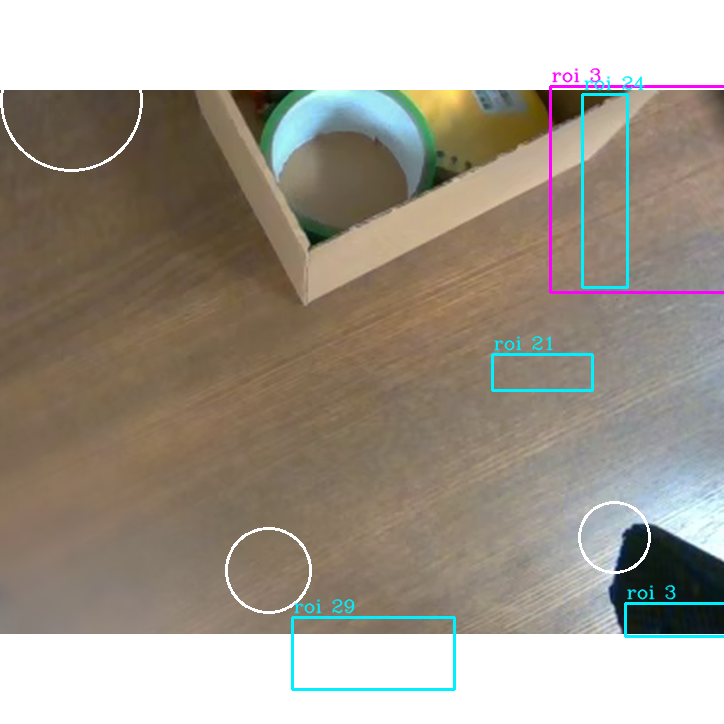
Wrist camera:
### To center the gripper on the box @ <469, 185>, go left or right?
right

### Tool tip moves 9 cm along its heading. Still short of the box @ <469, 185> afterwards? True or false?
true

